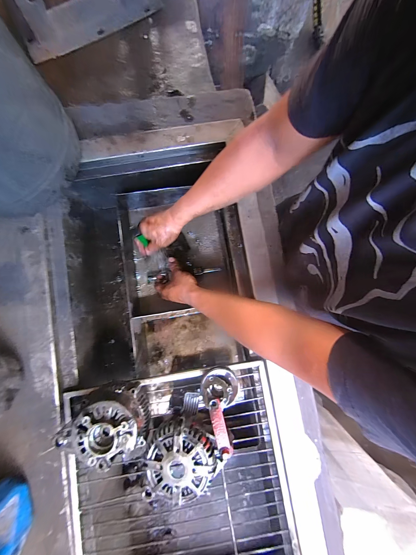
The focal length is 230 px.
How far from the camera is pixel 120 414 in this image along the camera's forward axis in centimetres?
42.1

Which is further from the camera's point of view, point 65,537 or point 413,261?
point 65,537

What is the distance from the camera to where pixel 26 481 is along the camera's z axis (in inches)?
17.64

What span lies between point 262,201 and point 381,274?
32.0cm

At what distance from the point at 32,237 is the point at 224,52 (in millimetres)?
1324

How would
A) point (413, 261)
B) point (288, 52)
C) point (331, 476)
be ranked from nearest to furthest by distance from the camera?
1. point (413, 261)
2. point (331, 476)
3. point (288, 52)

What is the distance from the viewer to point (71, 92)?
2.053 ft

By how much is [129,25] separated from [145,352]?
3.248ft

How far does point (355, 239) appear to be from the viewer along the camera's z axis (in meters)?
0.27

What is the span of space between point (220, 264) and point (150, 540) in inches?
23.81

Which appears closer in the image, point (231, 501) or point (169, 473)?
point (169, 473)

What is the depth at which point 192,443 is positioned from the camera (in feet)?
1.40

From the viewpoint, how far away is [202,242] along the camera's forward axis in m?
0.69

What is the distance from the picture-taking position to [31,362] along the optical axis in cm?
47.2

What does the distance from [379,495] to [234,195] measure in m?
0.97

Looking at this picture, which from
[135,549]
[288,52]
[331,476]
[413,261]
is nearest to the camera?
[413,261]

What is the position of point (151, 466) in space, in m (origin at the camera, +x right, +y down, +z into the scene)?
(-0.103, 0.342, 0.429)

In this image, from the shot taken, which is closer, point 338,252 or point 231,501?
point 338,252

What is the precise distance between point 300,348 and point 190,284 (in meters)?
0.28

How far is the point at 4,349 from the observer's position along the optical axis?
0.46 meters

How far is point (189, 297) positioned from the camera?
50.1cm

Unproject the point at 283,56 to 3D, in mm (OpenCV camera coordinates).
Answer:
(433, -1274, 1274)

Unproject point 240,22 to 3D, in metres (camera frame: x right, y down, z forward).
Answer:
(0.151, -1.211, 1.041)
